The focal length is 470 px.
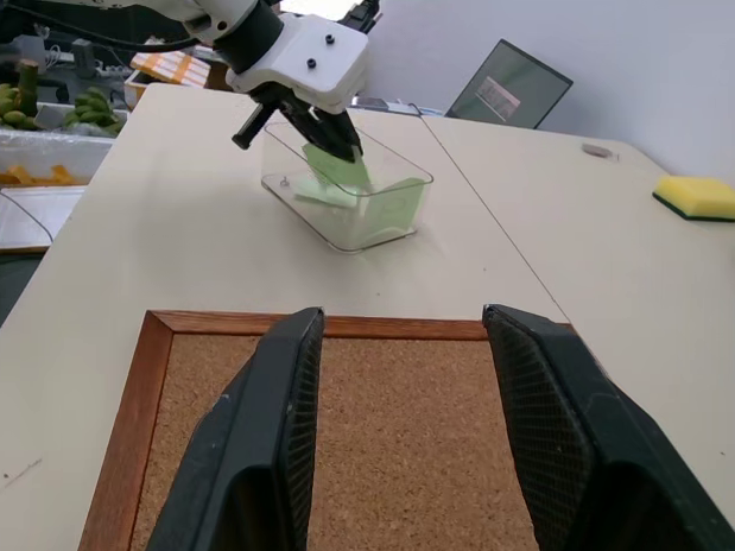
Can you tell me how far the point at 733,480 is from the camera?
11.05 inches

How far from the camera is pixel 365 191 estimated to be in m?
0.39

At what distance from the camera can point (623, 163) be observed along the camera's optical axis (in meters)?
0.74

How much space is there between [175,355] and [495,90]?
1129mm

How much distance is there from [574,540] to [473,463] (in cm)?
18.6

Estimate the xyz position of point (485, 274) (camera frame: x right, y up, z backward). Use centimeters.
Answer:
(10.2, 0.0, -41.0)

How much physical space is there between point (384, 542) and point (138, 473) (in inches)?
4.44

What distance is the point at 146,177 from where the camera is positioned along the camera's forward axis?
0.43 m

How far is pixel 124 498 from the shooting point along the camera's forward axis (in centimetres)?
19.5

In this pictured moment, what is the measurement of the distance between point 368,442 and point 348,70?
217 millimetres

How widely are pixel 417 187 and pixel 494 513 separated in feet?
0.84

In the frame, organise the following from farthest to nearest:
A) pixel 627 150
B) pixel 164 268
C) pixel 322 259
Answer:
pixel 627 150, pixel 322 259, pixel 164 268

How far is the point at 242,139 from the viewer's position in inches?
14.29

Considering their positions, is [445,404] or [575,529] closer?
[575,529]

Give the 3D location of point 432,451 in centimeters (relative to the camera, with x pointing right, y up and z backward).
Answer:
(3.3, -9.1, -23.9)

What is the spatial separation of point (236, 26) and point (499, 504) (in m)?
0.31

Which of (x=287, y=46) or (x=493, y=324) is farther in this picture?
(x=287, y=46)

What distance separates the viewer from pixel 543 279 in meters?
0.42

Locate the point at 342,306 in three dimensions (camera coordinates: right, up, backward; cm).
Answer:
(-1.8, -2.3, -34.0)

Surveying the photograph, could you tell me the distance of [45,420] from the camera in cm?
22.1

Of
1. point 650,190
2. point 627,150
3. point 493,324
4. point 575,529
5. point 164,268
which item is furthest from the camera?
point 627,150

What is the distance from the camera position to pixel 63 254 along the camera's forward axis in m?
0.32

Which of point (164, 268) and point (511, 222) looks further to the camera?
point (511, 222)
